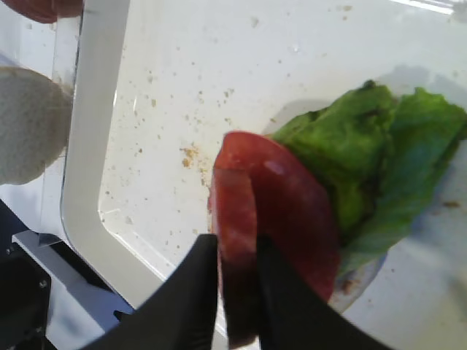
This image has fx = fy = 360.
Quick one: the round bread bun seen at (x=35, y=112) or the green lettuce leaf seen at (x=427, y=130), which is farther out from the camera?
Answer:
The round bread bun.
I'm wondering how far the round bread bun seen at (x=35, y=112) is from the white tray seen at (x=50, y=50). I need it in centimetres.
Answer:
6.3 cm.
